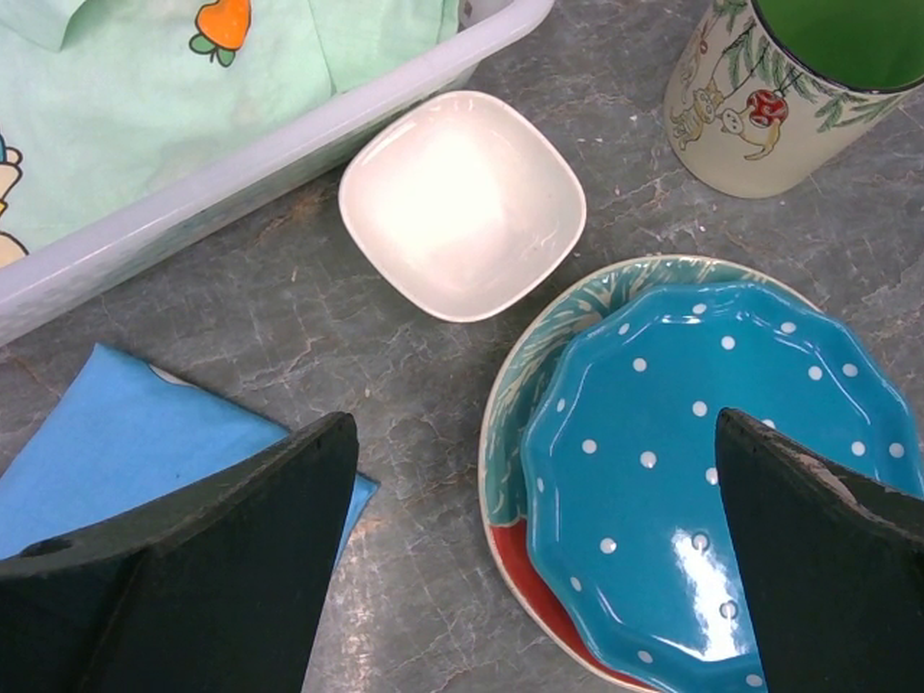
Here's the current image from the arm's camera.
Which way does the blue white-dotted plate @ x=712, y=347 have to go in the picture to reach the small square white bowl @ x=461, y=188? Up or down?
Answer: up
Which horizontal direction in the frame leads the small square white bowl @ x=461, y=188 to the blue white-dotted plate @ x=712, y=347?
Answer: right
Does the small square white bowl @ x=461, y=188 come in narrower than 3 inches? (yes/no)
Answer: no
